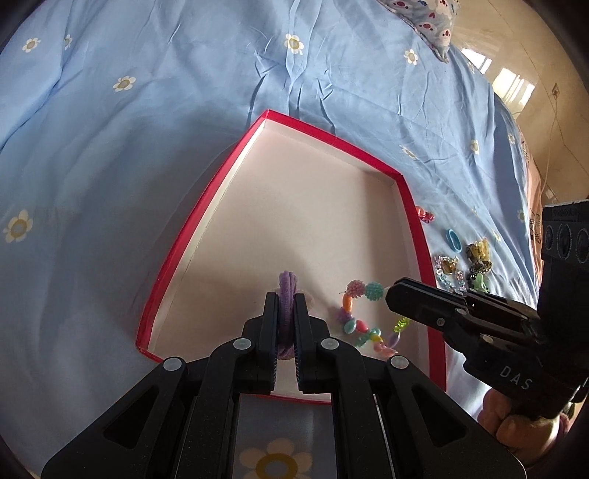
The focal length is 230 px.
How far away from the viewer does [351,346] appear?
0.08m

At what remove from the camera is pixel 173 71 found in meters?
0.29

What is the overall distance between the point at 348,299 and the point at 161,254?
141mm

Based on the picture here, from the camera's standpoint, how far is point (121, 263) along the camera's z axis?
133 mm

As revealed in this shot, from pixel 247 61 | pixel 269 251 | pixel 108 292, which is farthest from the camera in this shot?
pixel 247 61

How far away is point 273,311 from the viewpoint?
0.331 ft

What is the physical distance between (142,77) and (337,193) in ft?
1.33

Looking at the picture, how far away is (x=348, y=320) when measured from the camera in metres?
0.16

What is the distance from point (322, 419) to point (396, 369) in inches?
3.58

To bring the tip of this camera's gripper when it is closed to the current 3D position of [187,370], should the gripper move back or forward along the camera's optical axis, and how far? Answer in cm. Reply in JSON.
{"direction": "back", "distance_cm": 6.4}

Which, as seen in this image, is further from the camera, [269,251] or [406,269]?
[406,269]

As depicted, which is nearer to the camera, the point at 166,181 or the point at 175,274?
the point at 175,274

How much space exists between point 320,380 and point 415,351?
15.0 cm

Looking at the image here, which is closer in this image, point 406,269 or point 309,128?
point 406,269

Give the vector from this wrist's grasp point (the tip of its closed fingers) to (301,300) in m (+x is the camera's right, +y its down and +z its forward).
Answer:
(0.009, -0.006, -0.020)

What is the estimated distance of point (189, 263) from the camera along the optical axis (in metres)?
0.14

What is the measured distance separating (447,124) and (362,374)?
0.68 metres

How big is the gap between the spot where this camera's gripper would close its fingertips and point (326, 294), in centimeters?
4.9

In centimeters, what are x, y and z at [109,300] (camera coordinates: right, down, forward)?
(-11.6, 3.8, 11.4)

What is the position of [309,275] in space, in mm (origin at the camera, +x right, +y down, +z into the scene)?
(20, 25, 171)

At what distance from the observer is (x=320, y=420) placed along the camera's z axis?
0.374ft

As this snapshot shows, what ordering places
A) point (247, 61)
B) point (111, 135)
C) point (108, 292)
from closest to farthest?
point (108, 292) < point (111, 135) < point (247, 61)

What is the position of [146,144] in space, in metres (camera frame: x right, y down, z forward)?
(-0.159, -0.113, 0.211)

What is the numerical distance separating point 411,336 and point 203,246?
0.19 meters

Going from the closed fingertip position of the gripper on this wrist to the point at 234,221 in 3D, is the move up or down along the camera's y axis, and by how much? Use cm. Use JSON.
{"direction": "up", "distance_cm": 5.1}

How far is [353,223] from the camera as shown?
0.23 meters

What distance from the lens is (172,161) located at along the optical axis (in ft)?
0.68
